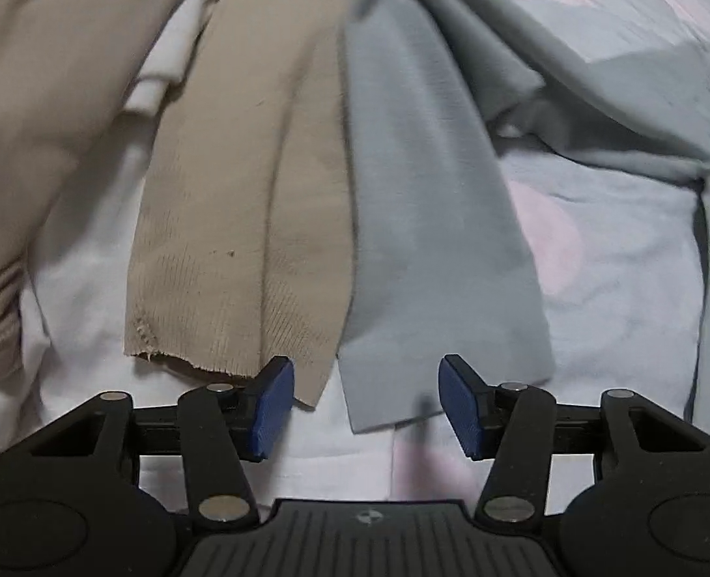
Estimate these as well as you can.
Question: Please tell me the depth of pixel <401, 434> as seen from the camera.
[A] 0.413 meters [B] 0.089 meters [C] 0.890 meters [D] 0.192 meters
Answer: D

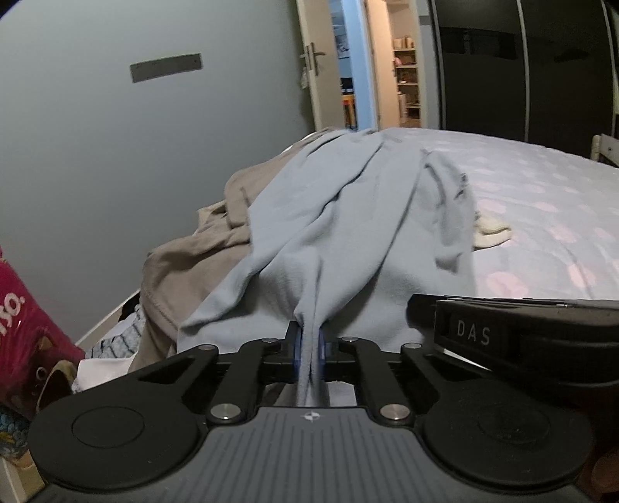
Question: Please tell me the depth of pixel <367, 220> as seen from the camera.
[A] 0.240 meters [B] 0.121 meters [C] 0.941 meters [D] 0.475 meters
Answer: A

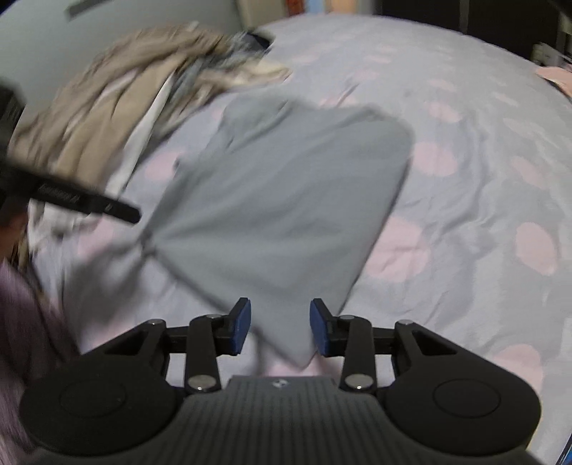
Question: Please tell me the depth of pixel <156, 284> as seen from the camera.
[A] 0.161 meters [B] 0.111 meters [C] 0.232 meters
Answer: C

